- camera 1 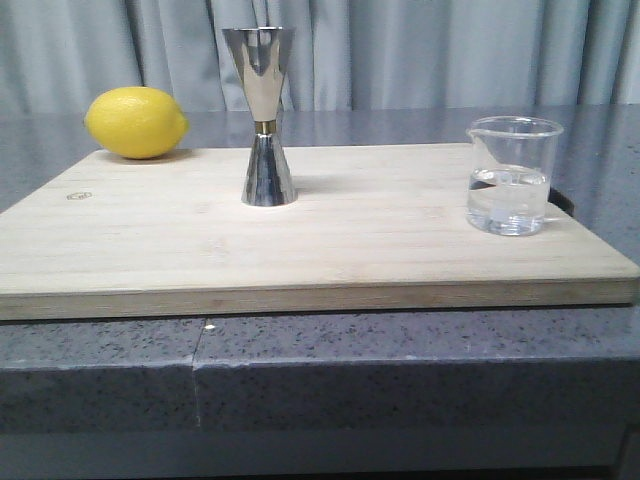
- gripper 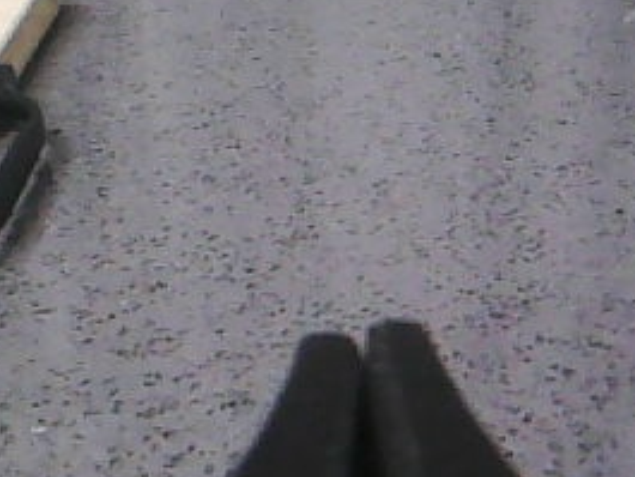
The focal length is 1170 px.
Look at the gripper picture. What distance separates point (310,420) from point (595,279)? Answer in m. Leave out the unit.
0.183
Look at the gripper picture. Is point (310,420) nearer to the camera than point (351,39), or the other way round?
point (310,420)
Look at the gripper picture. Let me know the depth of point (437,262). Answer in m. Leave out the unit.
0.277
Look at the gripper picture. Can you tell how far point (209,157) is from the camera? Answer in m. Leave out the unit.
0.327
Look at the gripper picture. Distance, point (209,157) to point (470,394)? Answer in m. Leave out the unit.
0.120
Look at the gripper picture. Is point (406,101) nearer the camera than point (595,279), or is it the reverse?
point (595,279)
